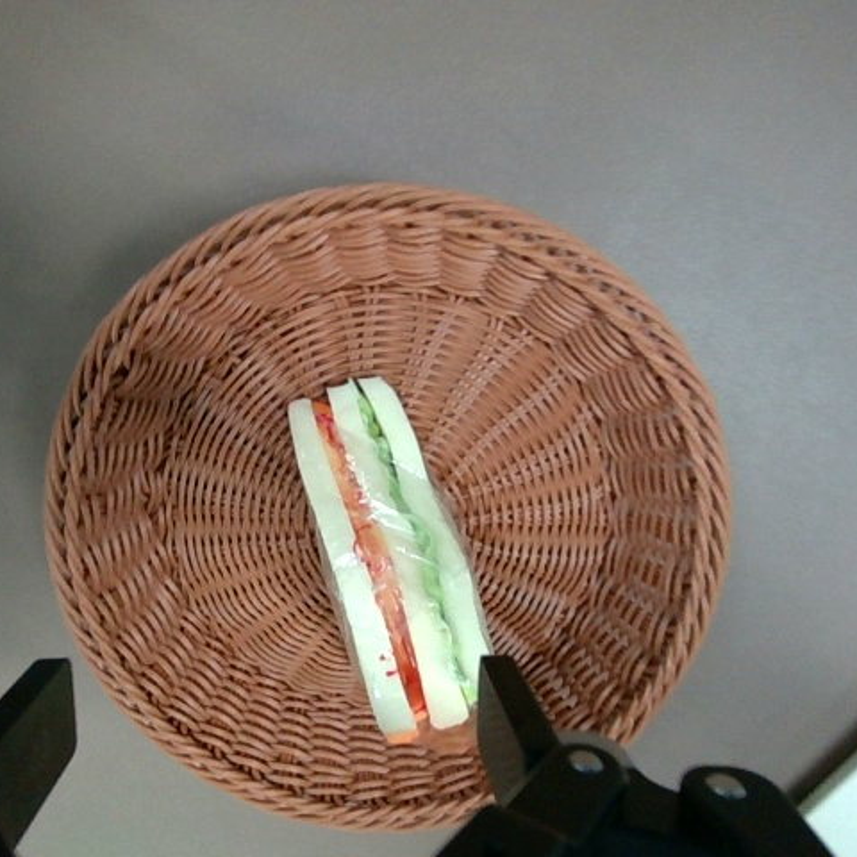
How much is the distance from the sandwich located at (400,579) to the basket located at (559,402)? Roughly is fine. About 123 mm apart.
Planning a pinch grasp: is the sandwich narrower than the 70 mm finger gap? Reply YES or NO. YES
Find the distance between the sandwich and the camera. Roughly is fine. 250 mm, roughly.
